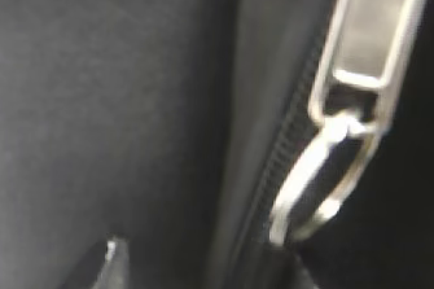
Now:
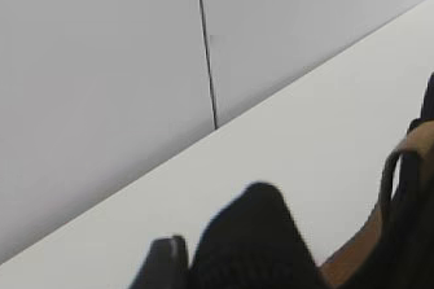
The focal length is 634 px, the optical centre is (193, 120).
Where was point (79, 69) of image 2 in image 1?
out of view
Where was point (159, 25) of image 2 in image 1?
out of view
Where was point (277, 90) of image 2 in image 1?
out of view
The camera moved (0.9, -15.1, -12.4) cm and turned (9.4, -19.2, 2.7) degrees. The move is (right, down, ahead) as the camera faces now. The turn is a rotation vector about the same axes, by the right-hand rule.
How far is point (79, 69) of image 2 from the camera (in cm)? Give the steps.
In image 1: out of view, so can't triangulate
Depth ≈ 57.4 cm
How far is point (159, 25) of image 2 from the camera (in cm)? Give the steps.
In image 1: out of view, so can't triangulate
Depth ≈ 61.4 cm
